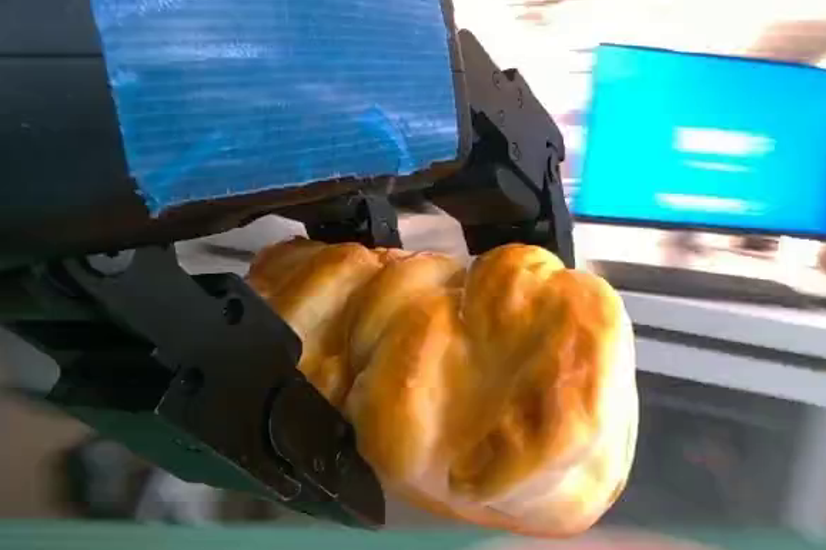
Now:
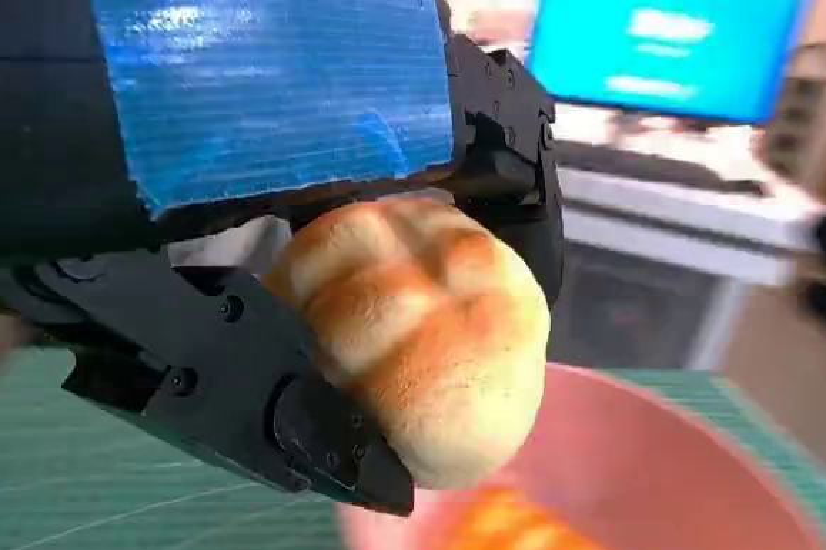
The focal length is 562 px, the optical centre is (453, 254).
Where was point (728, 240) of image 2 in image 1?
[818, 364]
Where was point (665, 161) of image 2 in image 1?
[732, 279]
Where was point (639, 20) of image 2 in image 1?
[688, 137]
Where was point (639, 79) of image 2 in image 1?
[694, 196]
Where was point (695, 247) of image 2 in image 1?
[780, 373]
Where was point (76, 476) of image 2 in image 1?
out of view
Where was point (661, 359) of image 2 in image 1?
[754, 509]
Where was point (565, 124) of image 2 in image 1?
[619, 246]
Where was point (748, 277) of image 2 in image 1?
out of view
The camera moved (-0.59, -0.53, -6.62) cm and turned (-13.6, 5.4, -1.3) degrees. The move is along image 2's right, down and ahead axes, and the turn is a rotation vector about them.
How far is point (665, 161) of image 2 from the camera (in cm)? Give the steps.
Match in image 1: (732, 279)
Lens distortion: small
With the camera's turn undone = (732, 279) rotated by (13.6, -5.4, 1.3) degrees = (673, 152)
Parallax in y = 152 - 161 = -9 px, too small to triangulate
Depth by eye ≈ 127.8 cm
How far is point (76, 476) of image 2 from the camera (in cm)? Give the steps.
Match in image 1: out of view, so can't triangulate
Depth by eye ≈ 32.0 cm
